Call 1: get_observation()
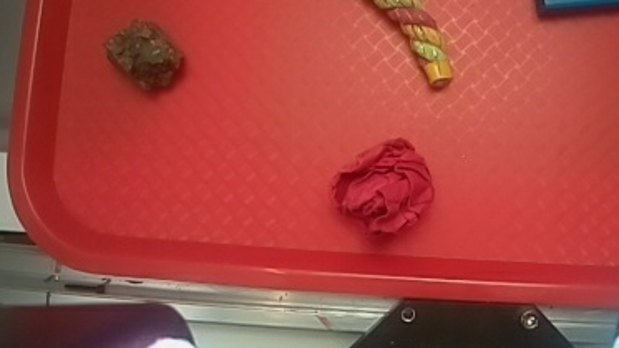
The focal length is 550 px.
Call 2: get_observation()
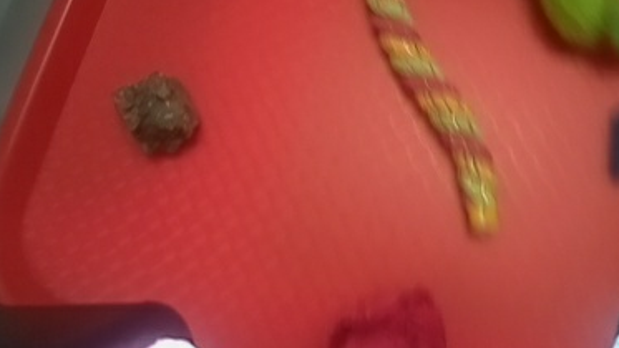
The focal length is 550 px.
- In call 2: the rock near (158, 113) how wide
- I'd estimate 3.0 centimetres.
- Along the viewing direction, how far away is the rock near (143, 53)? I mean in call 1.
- I'd estimate 27.7 centimetres.
